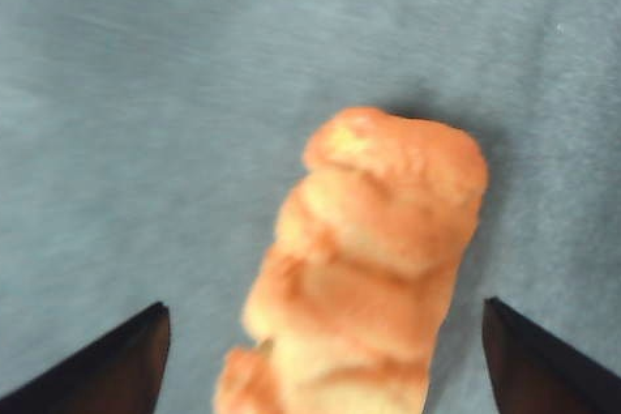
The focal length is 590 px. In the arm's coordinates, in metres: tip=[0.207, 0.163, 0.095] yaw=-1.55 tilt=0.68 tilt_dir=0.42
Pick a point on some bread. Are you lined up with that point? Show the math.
Bread: at (354, 299)
Where the gripper would land if lowered vertically: (368, 321)
Gap right in the picture ≈ -0.004 m
Gap up in the picture ≈ 0.006 m
Picture right, in the arm's axes = (cos(yaw), sin(yaw)) = (cos(-1.55), sin(-1.55)) = (0.021, -1.000)
Picture up, in the arm's axes = (-sin(yaw), cos(yaw)) = (1.000, 0.021)
Move = gap right * picture right + gap up * picture up = -0.004 * (0.021, -1.000) + 0.006 * (1.000, 0.021) = (0.006, 0.004) m
Goal = tip + move = (0.207, 0.163) + (0.006, 0.004) = (0.213, 0.167) m
Distance to move = sqrt(0.006^2 + 0.004^2) = 0.007 m
Lined up (within 0.02 m)? 0.007 < 0.02, so yes
